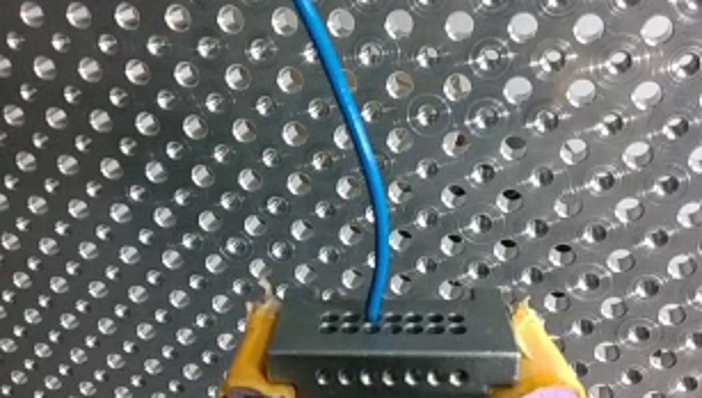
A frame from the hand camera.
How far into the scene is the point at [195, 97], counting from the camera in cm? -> 26.3
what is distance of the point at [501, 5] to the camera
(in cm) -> 21.9
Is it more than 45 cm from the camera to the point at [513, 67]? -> No
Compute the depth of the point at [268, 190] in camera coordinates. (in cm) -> 27.1
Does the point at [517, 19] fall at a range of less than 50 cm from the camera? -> Yes
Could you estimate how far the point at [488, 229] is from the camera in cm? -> 25.3
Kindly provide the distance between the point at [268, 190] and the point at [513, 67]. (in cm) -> 10.4
